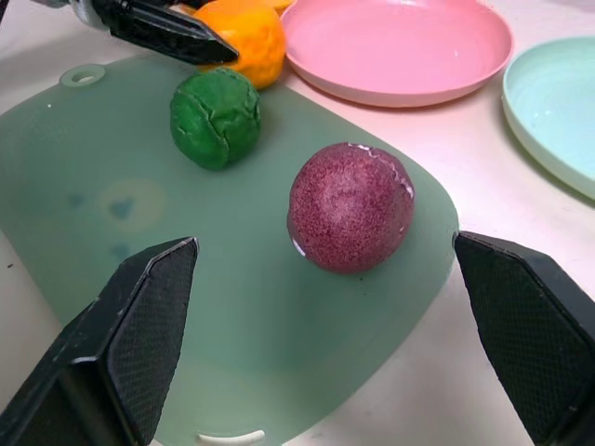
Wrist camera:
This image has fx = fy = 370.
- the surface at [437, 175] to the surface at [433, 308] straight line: 9.4 cm.
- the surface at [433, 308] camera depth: 17.9 cm.
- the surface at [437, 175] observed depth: 23.3 cm.
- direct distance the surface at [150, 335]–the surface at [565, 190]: 25.2 cm.
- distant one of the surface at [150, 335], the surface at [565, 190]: The surface at [565, 190].
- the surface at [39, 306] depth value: 18.2 cm.
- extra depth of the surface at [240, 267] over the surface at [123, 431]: 13.2 cm.
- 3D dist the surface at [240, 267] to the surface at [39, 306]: 10.2 cm.
